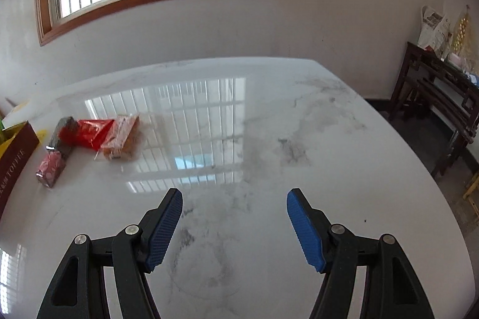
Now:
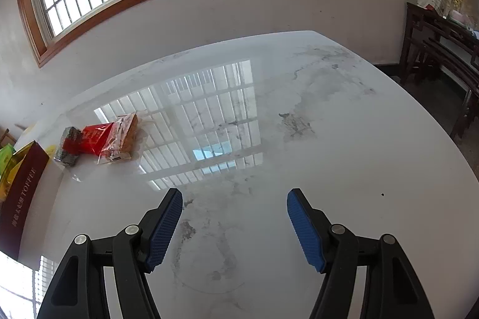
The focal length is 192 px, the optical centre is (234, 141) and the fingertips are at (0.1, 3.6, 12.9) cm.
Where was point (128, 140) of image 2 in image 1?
[129, 141]
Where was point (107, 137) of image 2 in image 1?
[106, 133]
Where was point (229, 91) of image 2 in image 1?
[219, 105]
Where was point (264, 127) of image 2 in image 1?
[263, 148]
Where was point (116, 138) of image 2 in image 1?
[117, 137]
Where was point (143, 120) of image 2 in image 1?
[144, 123]
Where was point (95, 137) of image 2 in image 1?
[93, 131]
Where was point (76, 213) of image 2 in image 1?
[67, 205]
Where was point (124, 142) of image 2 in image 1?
[125, 143]
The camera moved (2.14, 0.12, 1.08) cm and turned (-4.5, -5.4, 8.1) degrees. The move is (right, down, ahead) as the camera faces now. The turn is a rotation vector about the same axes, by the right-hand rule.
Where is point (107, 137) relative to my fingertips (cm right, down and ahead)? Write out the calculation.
In image 1: (106, 133)
Lens distortion: noticeable, but triangulation still works here
With the camera's turn undone = (106, 133) rotated by (4.5, 5.4, -8.1) degrees = (129, 135)
Shift in x = 129 - 107 = 22 px
Pixels from centre = 129 - 234 = -105 px
Depth = (focal length · move right - pixels from centre · move ahead) / shift = (192 · 2.14 - (-105) · 1.08) / 22 = (410.88 - (-113.4)) / 22 = 524.28 / 22 = 23.8 cm
Right of the camera ≈ -18.8 cm
Down from the camera ≈ -0.7 cm
Offset = (right, down, depth) - fingertips = (-18.8, -0.7, 23.8) - (0.1, 3.6, 12.9) = (-18.9, -4.3, 10.9) cm
If I closed now, would that point be between the fingertips? no
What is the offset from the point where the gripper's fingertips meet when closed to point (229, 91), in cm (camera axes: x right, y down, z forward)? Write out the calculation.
In image 1: (219, 105)
Lens distortion: small
With the camera's turn undone = (219, 105) rotated by (4.5, 5.4, -8.1) degrees = (231, 91)
Shift in x = 231 - 229 = 2 px, too small to triangulate
Depth by eye ≈ 26.6 cm
Right of the camera ≈ -0.7 cm
Down from the camera ≈ -7.1 cm
Offset = (right, down, depth) - fingertips = (-0.7, -7.1, 26.6) - (0.1, 3.6, 12.9) = (-0.8, -10.7, 13.7) cm
If I closed now, would that point be between the fingertips? no
